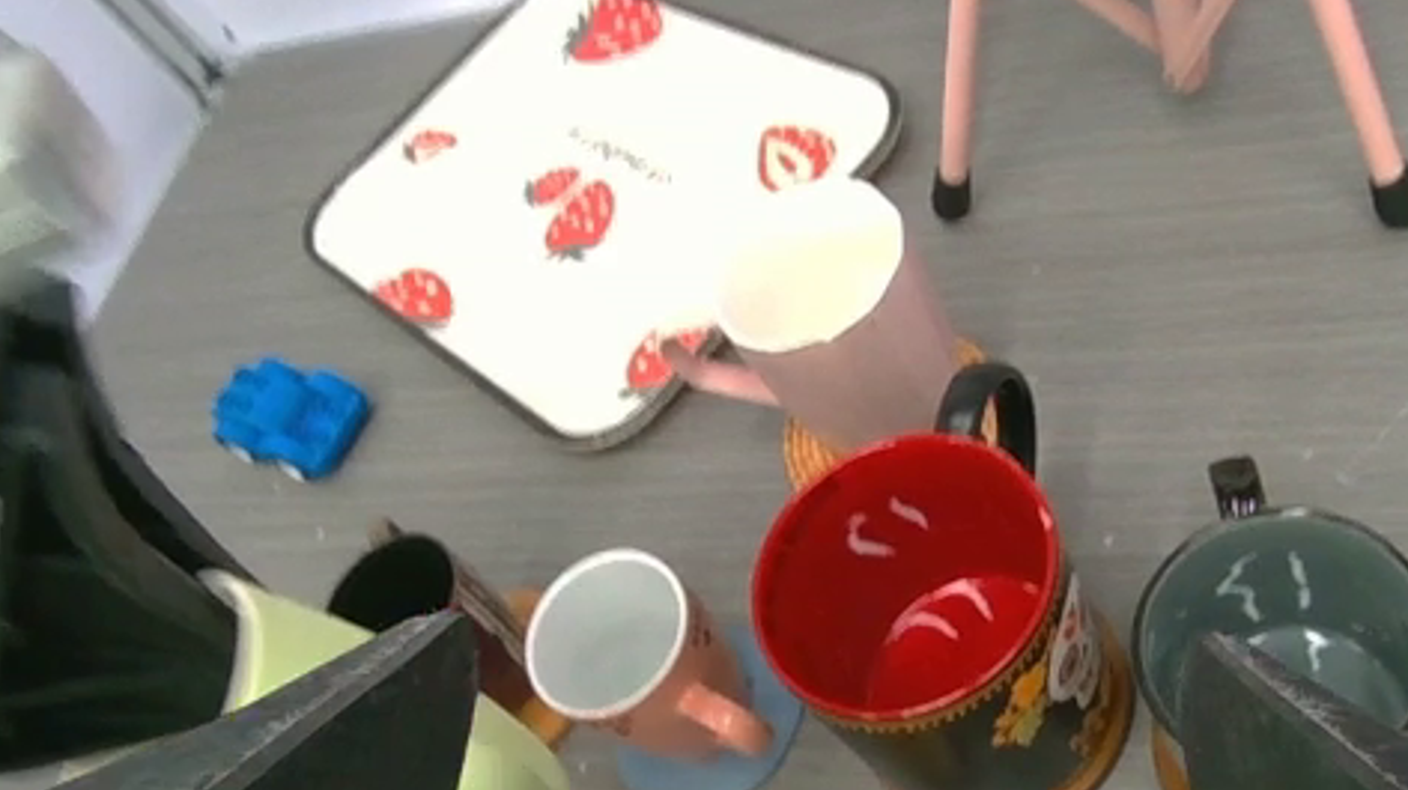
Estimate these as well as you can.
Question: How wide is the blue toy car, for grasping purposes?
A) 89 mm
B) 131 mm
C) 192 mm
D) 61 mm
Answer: D) 61 mm

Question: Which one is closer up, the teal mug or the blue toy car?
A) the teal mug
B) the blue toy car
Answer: A) the teal mug

